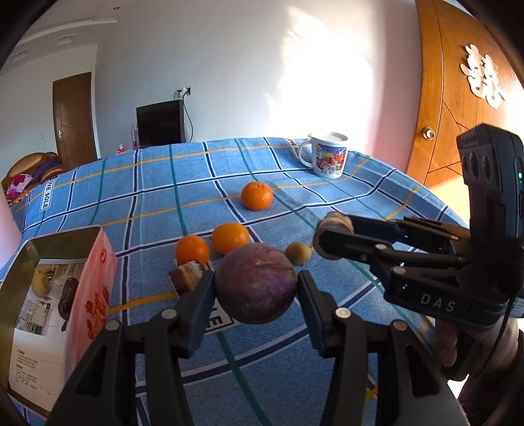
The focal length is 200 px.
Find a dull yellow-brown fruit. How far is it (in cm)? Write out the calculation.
Position in the image: (297, 252)
Opposite edges: (291, 243), (306, 262)
Size in pixels = √((306 − 291)² + (262 − 243)²) = 24 px
Real size ≈ 2.5 cm
Distance from the camera = focal length × real size / size in pixels = 200 × 2.5 / 24 = 20.8 cm
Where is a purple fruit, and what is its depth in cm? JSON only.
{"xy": [255, 278], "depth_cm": 9.6}
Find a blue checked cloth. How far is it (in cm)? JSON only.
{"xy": [248, 375], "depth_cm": 11.0}
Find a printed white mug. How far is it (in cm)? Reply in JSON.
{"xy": [330, 147], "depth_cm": 38.8}
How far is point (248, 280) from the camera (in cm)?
9.6
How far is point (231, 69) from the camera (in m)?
1.102
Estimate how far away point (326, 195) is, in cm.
35.4
